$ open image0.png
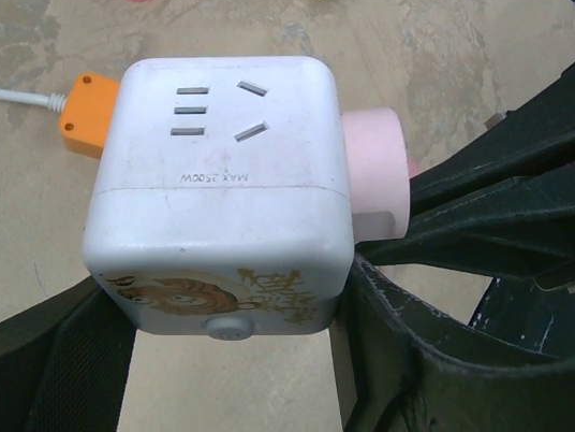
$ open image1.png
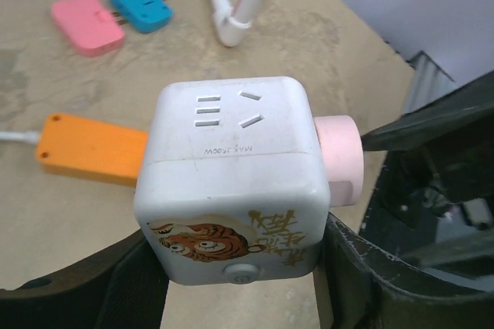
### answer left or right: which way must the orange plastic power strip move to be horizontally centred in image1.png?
right

